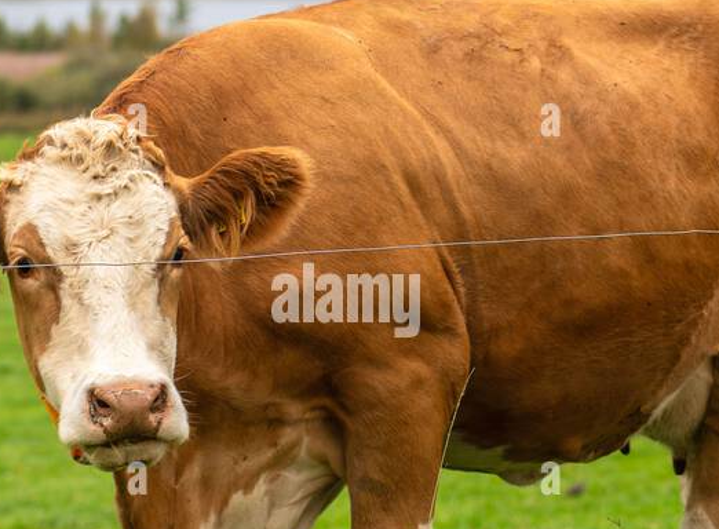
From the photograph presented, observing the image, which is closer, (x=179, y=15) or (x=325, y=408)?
(x=325, y=408)

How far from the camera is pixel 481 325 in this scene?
629cm

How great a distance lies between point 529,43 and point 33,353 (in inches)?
86.6

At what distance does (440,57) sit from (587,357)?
1.11 meters

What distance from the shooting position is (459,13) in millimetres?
6832

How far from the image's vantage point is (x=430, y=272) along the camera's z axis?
19.5ft

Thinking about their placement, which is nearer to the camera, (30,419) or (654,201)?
(654,201)

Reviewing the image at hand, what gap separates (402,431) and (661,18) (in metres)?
2.28

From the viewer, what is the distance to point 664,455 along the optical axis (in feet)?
63.8

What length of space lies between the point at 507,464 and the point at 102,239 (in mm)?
2098

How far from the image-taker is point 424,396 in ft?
19.2

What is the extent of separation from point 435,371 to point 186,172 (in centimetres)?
96

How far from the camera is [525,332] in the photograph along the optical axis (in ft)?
21.1

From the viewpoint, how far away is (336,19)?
6612 millimetres

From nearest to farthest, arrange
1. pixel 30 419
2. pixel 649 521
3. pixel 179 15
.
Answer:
pixel 649 521
pixel 30 419
pixel 179 15

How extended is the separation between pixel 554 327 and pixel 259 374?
1.14 m

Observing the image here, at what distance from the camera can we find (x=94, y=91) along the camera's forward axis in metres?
54.0

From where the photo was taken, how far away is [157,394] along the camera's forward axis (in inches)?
200

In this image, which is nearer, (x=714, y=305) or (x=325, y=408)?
(x=325, y=408)

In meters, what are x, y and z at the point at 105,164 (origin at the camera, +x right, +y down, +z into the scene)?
(-0.70, -0.27, 5.48)

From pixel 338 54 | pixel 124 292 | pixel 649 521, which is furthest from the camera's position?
pixel 649 521

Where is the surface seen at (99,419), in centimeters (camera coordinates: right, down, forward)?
(-66, 39, 504)

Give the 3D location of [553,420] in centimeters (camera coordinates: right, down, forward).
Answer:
(65, 53, 668)
